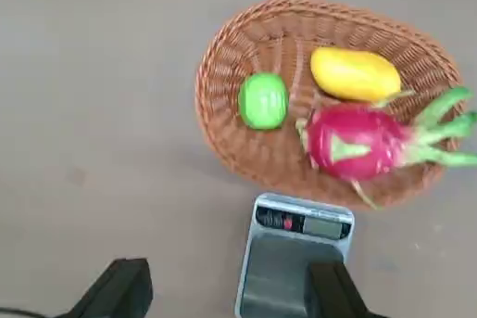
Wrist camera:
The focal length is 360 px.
the on-screen vertical direction for getting the yellow fruit @ (349,74) to the pink dragon fruit @ (357,144) is down
To be horizontally centred in the photo, the yellow fruit @ (349,74) would need to move left.
